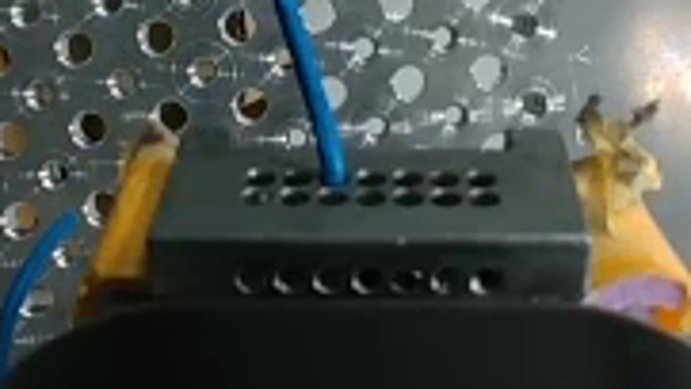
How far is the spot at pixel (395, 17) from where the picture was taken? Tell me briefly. Looks like 29.6 cm.
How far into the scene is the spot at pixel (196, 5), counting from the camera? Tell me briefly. 29.3 cm or so.
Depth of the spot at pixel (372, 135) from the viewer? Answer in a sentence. The spot at pixel (372, 135) sits about 30.2 cm away.
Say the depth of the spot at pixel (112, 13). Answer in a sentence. Its depth is about 29.1 cm.
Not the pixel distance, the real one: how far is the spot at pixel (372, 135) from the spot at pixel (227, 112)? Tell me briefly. Around 3.8 cm.
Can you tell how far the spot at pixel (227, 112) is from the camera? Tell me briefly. About 30.0 cm.
